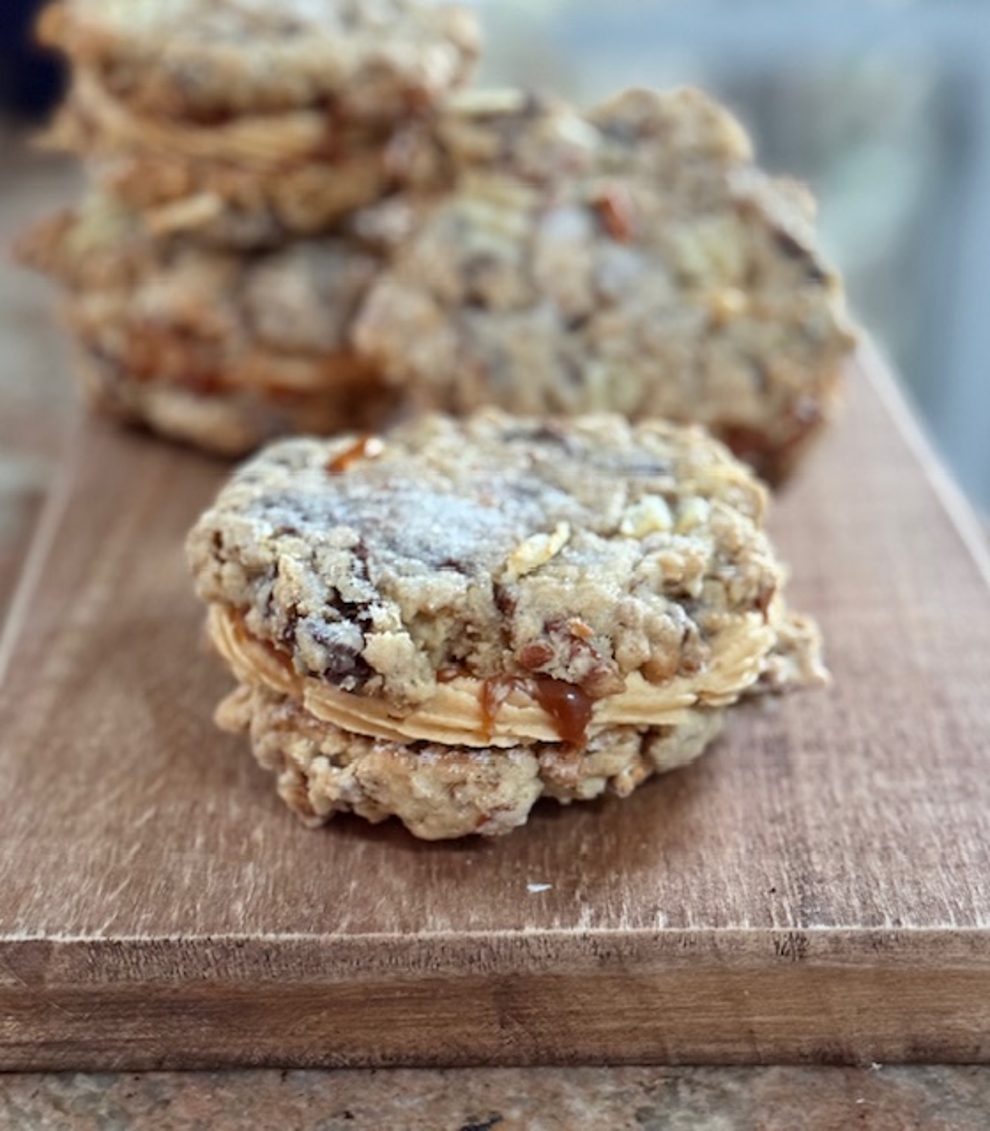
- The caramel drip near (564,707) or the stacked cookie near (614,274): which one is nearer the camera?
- the caramel drip
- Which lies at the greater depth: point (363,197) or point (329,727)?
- point (363,197)
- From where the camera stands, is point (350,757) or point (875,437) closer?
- point (350,757)
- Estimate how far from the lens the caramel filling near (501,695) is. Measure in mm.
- 295 mm
